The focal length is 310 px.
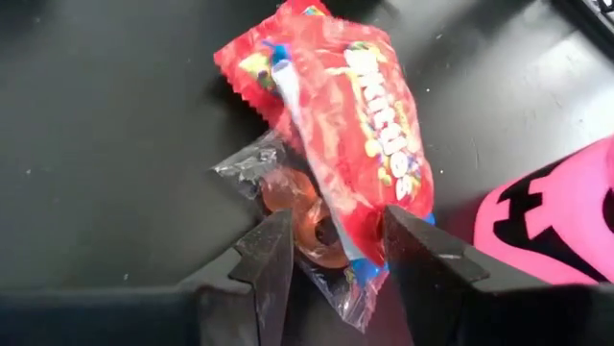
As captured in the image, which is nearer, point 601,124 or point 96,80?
point 96,80

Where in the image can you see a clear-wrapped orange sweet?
(298,208)

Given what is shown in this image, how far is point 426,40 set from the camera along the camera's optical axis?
0.729ft

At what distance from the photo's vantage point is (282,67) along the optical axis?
0.105 metres

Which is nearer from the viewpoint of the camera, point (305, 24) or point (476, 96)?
point (305, 24)

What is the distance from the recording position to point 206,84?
12.5 cm

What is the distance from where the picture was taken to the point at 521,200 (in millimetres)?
147

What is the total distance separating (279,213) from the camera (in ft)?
0.319

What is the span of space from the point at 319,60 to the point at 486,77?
197 millimetres

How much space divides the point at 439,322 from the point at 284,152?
71mm

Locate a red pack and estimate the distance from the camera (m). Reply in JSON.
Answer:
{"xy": [355, 125], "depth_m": 0.109}

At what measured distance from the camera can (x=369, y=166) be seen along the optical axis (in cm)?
10.8

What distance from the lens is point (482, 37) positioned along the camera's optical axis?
0.270 meters

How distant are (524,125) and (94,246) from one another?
288mm

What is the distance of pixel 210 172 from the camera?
0.112m

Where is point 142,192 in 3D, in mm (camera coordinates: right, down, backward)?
(-53, 7, -100)

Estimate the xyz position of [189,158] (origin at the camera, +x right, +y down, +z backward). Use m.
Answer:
(-0.042, -0.005, -0.111)

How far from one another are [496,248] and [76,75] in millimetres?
185

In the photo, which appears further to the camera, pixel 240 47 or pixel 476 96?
pixel 476 96
